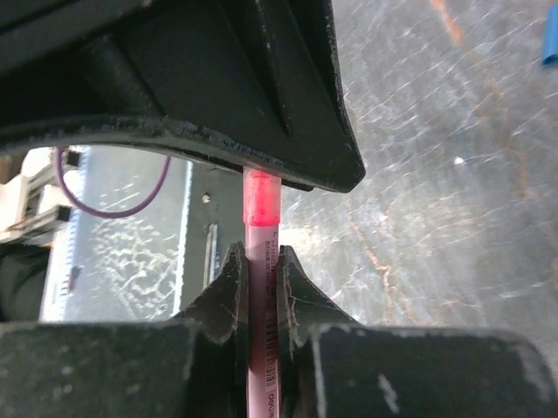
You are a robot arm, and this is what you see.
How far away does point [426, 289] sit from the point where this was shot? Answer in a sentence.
The depth is 22.7 centimetres.
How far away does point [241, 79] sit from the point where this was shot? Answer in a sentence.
The depth is 8.9 centimetres.
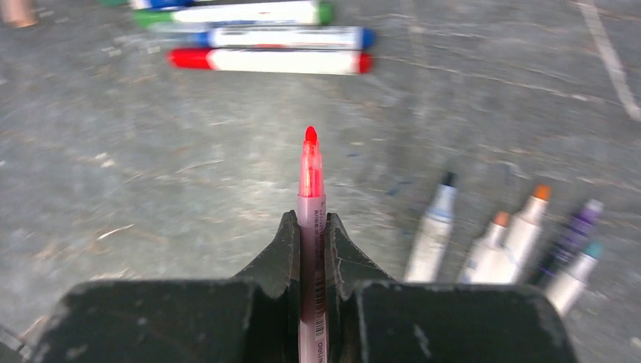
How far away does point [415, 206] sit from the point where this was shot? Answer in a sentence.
The depth is 19.2 centimetres.
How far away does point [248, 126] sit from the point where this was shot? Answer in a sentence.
The depth is 20.7 centimetres.
